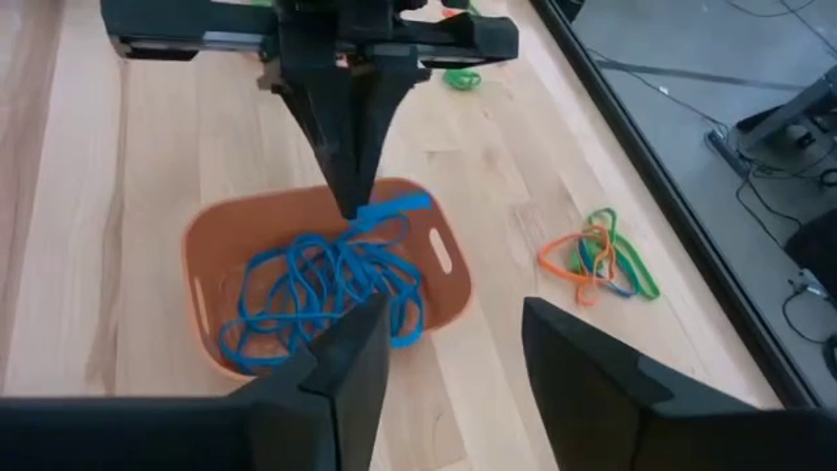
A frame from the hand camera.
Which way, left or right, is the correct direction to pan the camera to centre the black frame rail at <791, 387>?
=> right
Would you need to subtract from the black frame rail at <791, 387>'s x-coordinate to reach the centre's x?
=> yes
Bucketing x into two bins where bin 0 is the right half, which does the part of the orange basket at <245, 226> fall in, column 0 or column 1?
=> column 1
